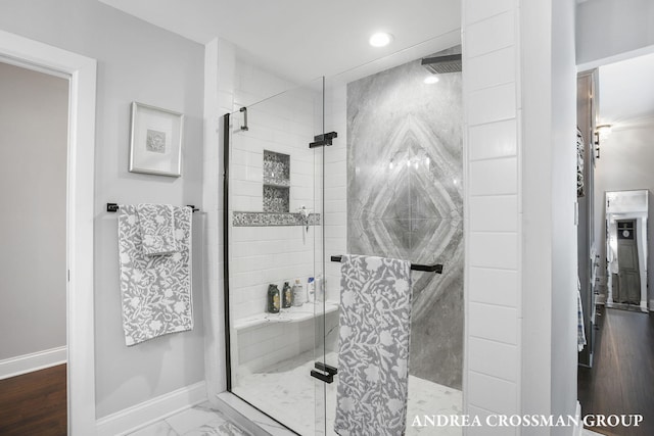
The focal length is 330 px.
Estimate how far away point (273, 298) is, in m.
1.884
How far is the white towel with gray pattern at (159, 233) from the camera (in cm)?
189.6
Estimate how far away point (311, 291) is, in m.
1.679
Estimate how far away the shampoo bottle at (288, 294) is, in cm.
180.7
